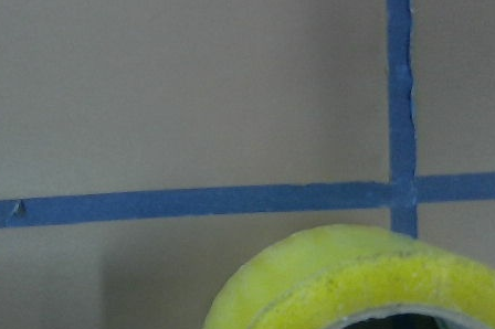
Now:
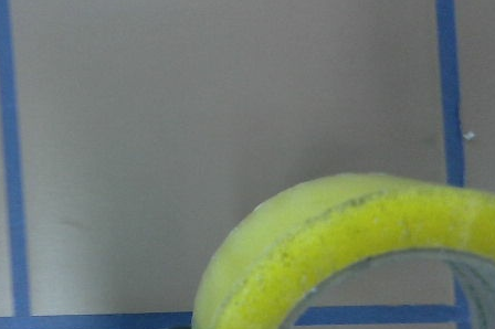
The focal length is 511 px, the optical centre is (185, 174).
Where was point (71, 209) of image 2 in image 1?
out of view
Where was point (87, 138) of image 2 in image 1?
out of view
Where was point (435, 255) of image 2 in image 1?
moved
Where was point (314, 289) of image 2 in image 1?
moved
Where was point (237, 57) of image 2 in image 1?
out of view
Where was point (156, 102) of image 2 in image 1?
out of view
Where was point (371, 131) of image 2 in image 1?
out of view
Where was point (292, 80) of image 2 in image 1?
out of view
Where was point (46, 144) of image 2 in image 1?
out of view
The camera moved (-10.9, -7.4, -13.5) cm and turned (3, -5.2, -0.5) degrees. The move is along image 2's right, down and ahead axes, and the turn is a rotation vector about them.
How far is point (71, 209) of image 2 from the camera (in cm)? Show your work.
Match in image 1: out of view, so can't triangulate
Estimated depth ≈ 32.2 cm
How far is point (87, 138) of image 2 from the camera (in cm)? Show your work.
Match in image 1: out of view, so can't triangulate
Estimated depth ≈ 32.1 cm
